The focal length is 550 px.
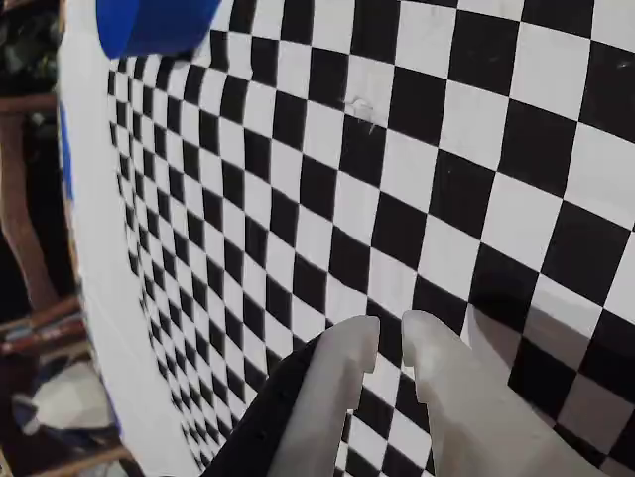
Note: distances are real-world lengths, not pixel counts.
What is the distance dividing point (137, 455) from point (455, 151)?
0.73 meters

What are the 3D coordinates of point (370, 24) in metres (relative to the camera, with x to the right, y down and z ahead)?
(0.004, -0.064, 0.155)

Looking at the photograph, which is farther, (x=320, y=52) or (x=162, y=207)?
(x=162, y=207)

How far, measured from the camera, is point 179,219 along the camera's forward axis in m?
0.30

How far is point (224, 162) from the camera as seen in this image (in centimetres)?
24.1

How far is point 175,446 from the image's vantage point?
1.523 ft

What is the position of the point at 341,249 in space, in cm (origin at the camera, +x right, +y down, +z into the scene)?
(-0.5, 0.5, 19.2)

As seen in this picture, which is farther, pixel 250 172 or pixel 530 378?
pixel 250 172

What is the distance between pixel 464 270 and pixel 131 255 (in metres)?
0.32

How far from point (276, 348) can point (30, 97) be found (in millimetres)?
720

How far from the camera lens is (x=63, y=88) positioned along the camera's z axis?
1.622 feet

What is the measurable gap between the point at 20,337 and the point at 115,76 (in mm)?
1104

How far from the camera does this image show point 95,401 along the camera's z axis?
1234mm

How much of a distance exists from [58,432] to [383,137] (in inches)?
57.63

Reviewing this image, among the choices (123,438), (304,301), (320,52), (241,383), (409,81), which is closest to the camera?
(409,81)

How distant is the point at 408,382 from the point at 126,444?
735 millimetres

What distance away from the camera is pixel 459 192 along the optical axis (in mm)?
147

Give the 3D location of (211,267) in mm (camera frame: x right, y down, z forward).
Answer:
(-77, 17, 281)

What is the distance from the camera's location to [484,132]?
13.6cm

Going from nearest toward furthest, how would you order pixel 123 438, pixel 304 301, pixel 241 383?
pixel 304 301, pixel 241 383, pixel 123 438

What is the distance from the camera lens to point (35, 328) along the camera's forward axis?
0.71m

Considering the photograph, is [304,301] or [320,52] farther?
[304,301]

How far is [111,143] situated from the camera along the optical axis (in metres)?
0.38
